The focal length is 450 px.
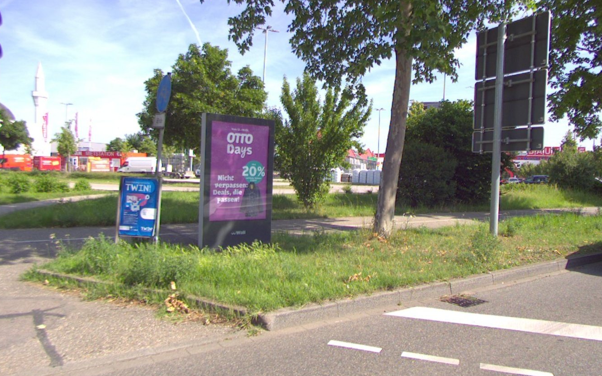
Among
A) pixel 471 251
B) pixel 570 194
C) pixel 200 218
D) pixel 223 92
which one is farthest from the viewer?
pixel 570 194

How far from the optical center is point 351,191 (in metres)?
24.7

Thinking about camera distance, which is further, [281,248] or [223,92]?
[223,92]

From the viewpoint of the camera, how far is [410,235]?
31.6 feet

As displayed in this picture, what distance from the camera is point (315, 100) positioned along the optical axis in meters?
15.7

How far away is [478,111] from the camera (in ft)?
36.5

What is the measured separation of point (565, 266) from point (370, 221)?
3.53 m

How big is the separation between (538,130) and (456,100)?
13694 mm

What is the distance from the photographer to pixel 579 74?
16994 mm

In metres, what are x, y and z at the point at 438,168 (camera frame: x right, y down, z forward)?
(5.95, -0.82, 19.25)

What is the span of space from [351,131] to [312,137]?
3297 millimetres

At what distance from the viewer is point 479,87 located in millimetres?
10998

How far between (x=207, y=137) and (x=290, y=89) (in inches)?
371

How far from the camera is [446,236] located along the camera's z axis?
10.0 meters

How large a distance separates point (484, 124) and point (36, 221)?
35.3 ft

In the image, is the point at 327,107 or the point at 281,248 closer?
the point at 281,248

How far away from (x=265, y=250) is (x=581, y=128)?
18493 mm

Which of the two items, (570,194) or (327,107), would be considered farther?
(570,194)

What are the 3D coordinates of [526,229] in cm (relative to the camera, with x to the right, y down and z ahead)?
(600, 105, 1174)

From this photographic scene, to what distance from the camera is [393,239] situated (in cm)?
806

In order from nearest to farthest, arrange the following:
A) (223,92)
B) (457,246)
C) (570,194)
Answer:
1. (457,246)
2. (223,92)
3. (570,194)

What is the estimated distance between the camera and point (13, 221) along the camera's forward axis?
1015cm

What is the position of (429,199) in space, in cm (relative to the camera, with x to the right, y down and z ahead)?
(554, 49, 1918)
